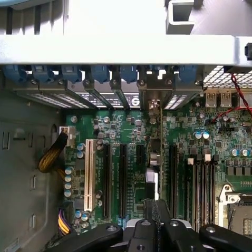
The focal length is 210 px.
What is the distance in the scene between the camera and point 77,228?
0.26 meters

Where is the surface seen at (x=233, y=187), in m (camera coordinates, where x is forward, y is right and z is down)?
(0.248, 0.134, 0.077)

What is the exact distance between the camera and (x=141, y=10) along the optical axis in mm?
285

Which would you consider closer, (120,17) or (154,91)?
(154,91)

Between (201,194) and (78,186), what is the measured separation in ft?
0.50

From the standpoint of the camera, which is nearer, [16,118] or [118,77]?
[118,77]

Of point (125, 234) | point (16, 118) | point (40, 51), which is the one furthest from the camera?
point (16, 118)

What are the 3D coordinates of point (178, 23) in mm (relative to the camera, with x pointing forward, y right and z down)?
(240, 62, -120)

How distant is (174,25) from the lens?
241mm

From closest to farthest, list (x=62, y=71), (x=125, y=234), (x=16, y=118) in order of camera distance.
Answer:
(x=125, y=234)
(x=62, y=71)
(x=16, y=118)

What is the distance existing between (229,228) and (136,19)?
0.980ft

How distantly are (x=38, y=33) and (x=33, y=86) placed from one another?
0.592ft

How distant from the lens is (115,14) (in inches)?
11.36

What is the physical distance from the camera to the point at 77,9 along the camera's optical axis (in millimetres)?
295

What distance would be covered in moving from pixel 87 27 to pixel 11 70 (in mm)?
178

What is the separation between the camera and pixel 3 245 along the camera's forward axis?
166mm

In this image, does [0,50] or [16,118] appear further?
[16,118]

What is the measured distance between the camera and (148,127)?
26.2 centimetres

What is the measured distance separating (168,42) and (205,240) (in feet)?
0.32

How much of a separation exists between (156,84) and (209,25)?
186 mm

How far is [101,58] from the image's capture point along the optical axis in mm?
115

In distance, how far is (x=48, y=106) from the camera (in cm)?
23.8

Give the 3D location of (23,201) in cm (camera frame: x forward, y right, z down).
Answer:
(19.4, -9.4, 7.0)
